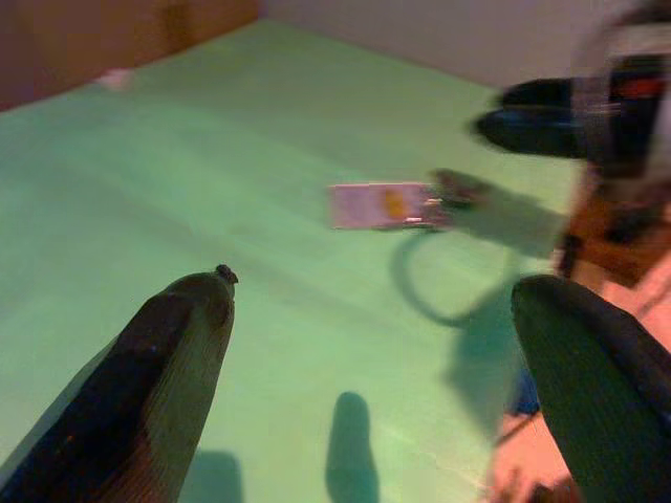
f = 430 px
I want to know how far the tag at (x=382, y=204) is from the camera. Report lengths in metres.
0.343 metres
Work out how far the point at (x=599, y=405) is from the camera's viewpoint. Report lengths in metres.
0.069 metres
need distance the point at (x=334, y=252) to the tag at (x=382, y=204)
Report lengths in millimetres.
69 millimetres
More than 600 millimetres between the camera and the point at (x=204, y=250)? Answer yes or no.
no
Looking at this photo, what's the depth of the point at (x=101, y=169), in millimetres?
340 millimetres
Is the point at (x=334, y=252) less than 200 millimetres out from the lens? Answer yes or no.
no
